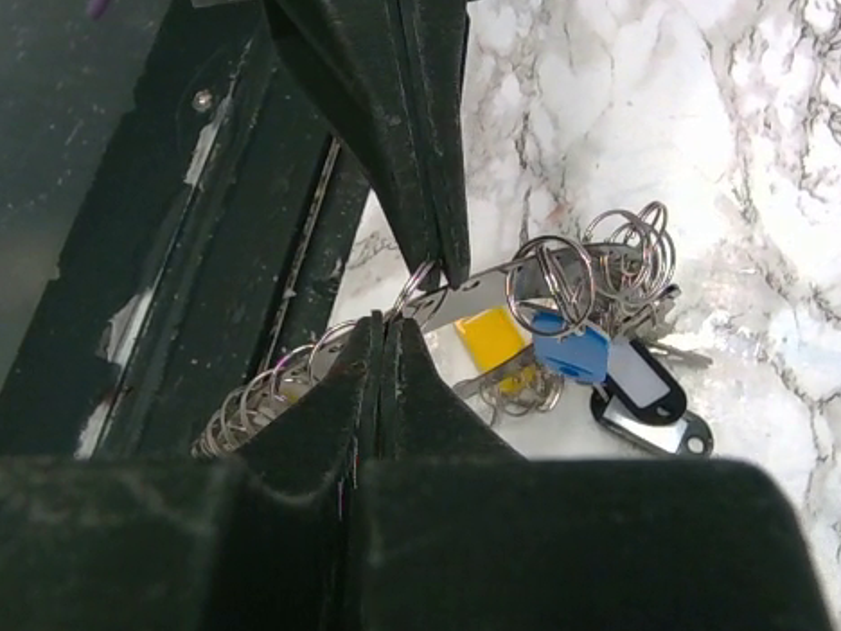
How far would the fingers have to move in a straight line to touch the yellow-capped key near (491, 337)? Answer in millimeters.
about 152 millimeters

